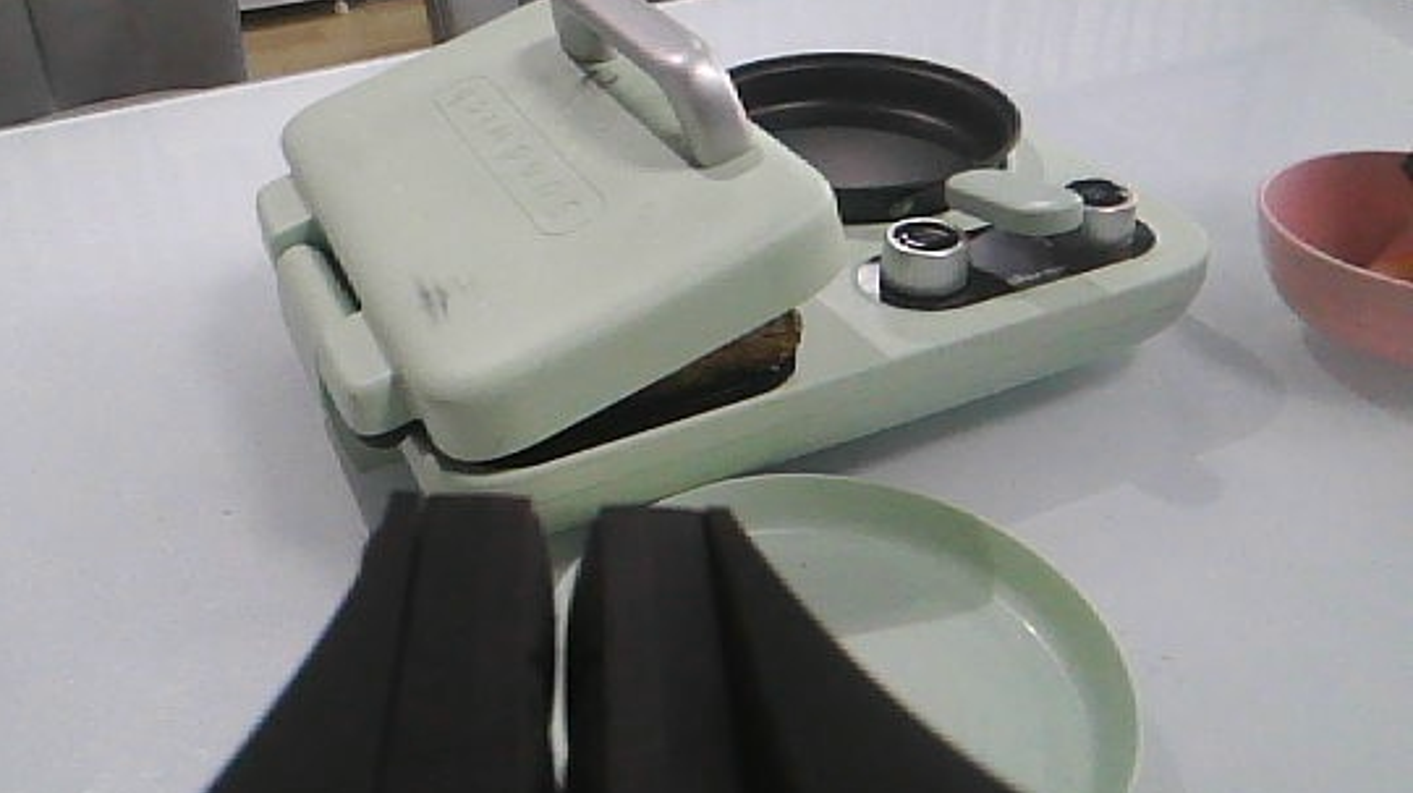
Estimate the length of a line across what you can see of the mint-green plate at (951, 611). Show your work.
Actual span ≈ 15.0 cm
Opposite edges: (783, 473), (1133, 764)
Apparent span = √((1133 - 783)² + (764 - 473)²) = 455 px
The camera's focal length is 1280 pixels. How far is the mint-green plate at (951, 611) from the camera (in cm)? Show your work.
Distance = focal length · actual span / apparent span = 1280 · 15.0 / 455 = 42.2 cm
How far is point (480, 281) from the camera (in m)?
0.46
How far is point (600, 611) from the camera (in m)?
0.10
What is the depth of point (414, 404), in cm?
43.6
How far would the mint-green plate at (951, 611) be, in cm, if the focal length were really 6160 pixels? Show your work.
Distance = focal length · actual span / apparent span = 6160 · 15.0 / 455 = 203.1 cm
